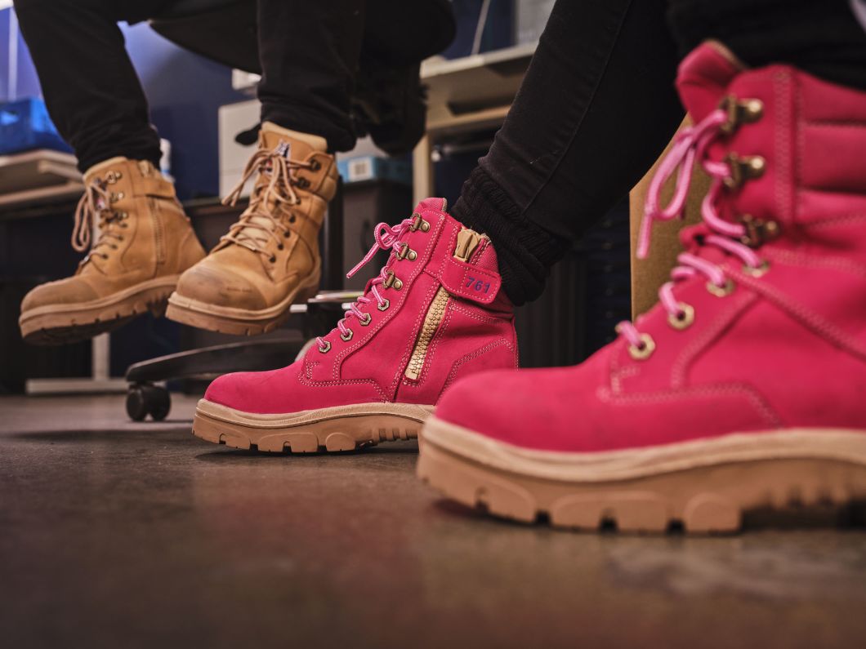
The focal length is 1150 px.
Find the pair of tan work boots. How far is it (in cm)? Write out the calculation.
Pixel: (177, 260)
Edge pixels: (22, 304), (331, 197)
Apparent size = √((331 − 22)² + (304 − 197)²) = 327 px
Actual size ≈ 31.6 cm
Depth = focal length × actual size ÷ apparent size = 1150 × 31.6 ÷ 327 = 111.1 cm
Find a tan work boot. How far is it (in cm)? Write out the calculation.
Pixel: (263, 242)
Edge pixels: (218, 330), (319, 138)
Apparent size = √((319 − 218)² + (330 − 138)²) = 217 px
Actual size ≈ 20.0 cm
Depth = focal length × actual size ÷ apparent size = 1150 × 20.0 ÷ 217 = 106.0 cm
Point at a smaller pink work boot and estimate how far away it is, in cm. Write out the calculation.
Pixel: (377, 348)
Edge pixels: (237, 447), (497, 265)
Apparent size = √((497 − 237)² + (447 − 265)²) = 317 px
Actual size ≈ 24.2 cm
Depth = focal length × actual size ÷ apparent size = 1150 × 24.2 ÷ 317 = 87.8 cm
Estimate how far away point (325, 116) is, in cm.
109.2
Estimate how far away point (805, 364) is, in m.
0.650
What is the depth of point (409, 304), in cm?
86.1
